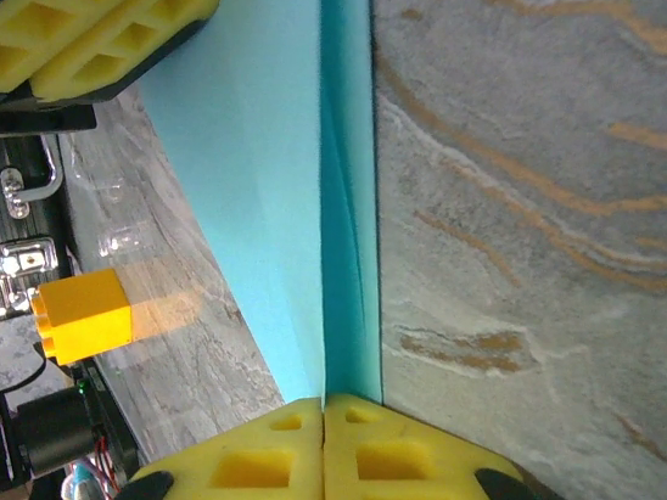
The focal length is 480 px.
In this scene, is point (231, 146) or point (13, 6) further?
point (231, 146)

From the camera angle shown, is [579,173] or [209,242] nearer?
[579,173]

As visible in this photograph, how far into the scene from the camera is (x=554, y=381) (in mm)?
58

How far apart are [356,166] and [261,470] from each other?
50mm

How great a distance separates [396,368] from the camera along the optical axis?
8.2 cm

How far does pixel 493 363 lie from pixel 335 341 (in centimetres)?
3.2

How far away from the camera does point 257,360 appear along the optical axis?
130 millimetres

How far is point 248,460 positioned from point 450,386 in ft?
0.107

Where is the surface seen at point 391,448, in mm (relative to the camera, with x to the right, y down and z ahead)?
(9, 30, 72)

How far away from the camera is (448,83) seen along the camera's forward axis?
0.199ft

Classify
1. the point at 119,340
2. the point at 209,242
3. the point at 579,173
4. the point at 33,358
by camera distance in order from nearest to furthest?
the point at 579,173 → the point at 209,242 → the point at 119,340 → the point at 33,358

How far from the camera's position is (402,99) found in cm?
6.7

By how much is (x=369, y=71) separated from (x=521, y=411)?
0.171ft

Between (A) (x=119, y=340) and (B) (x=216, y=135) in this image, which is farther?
(A) (x=119, y=340)

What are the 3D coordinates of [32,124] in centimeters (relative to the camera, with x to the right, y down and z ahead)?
(-7.8, -3.3, 11.9)

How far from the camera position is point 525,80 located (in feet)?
0.173

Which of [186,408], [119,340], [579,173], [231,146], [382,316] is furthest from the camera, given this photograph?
[119,340]

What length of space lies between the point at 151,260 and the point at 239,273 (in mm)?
90

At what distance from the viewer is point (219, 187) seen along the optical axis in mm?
119

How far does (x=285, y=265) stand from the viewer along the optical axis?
0.330 ft

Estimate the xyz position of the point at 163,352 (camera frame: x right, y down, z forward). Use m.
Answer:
(-0.077, 0.046, 0.214)

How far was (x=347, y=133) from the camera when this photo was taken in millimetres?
76
